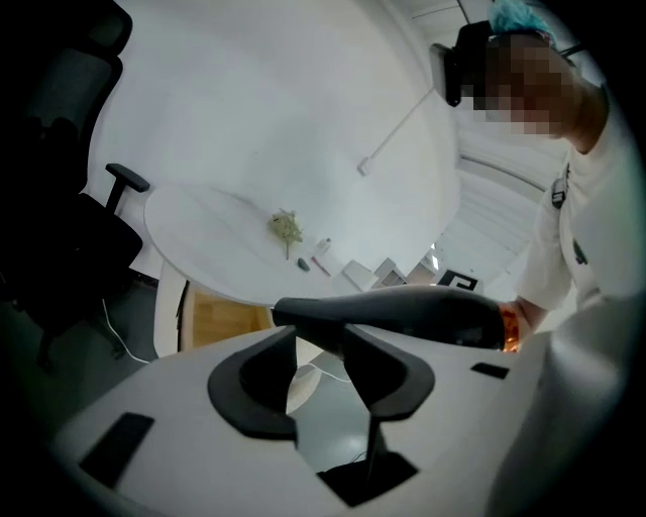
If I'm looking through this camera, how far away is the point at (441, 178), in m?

1.079 meters

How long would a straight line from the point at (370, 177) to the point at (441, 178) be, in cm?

84.5 centimeters

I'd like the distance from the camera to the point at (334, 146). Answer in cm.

64.9 centimeters

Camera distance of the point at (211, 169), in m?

0.488 meters

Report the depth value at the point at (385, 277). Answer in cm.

155.2 centimeters

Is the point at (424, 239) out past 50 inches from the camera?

yes

